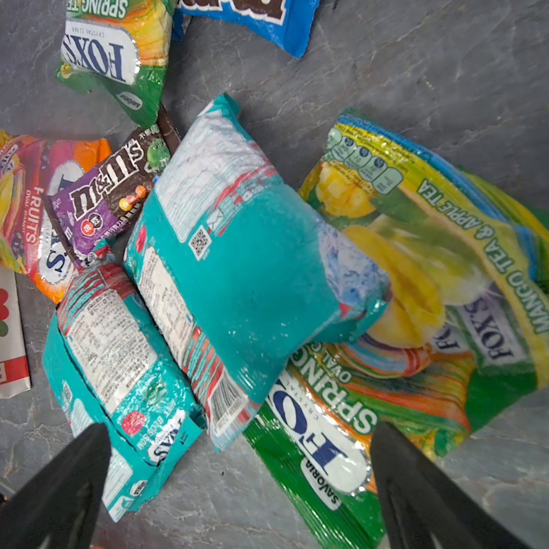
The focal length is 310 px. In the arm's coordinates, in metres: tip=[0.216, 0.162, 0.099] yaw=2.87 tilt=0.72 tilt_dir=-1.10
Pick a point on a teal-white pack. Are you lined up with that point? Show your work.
Teal-white pack: at (117, 382)
Going straight down, the gripper lands at: (297, 385)
Error right in the image ≈ -0.105 m
Error up in the image ≈ -0.011 m
Image right, in the arm's axes = (cos(yaw), sin(yaw)) = (cos(2.87), sin(2.87)) = (-0.963, 0.268)
Image up, in the arm's axes = (-sin(yaw), cos(yaw)) = (-0.268, -0.963)
Move = error right × image right + error up × image up = -0.105 × (-0.963, 0.268) + (-0.011) × (-0.268, -0.963) = (0.104, -0.018) m
Goal = tip + move = (0.216, 0.162) + (0.104, -0.018) = (0.320, 0.144) m
Distance to move = √(0.104² + (-0.018)²) = 0.106 m
Lined up (within 0.02 m)? 0.106 ≥ 0.02, so no
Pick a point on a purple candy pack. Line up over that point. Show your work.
Purple candy pack: at (99, 207)
Going straight down, the gripper lands at: (297, 385)
Error right in the image ≈ -0.149 m
Error up in the image ≈ 0.094 m
Image right, in the arm's axes = (cos(yaw), sin(yaw)) = (cos(2.87), sin(2.87)) = (-0.963, 0.268)
Image up, in the arm's axes = (-sin(yaw), cos(yaw)) = (-0.268, -0.963)
Move = error right × image right + error up × image up = -0.149 × (-0.963, 0.268) + 0.094 × (-0.268, -0.963) = (0.118, -0.130) m
Goal = tip + move = (0.216, 0.162) + (0.118, -0.130) = (0.334, 0.032) m
Distance to move = √(0.118² + (-0.130)²) = 0.176 m
Lined up to begin with (within 0.02 m)? 0.176 ≥ 0.02, so no
